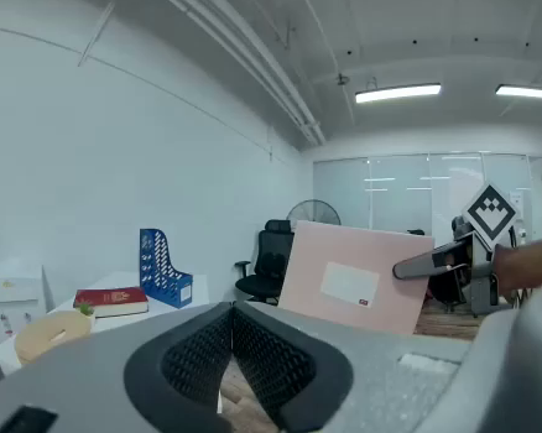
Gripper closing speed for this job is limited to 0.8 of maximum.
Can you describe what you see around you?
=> I see an office-like room with pale walls, exposed ceiling pipes and glass partitions at the back. A pink folder-like item with a pale label is held upright by a gripper on the right, with a black office chair and a fan behind it. On the left, a red book and a blue perforated file holder sit on a white surface.
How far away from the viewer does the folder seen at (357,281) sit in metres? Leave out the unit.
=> 0.3
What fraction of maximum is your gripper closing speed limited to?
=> My gripper closing speed is limited to 0.8 of maximum.
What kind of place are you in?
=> An indoor office or workspace.
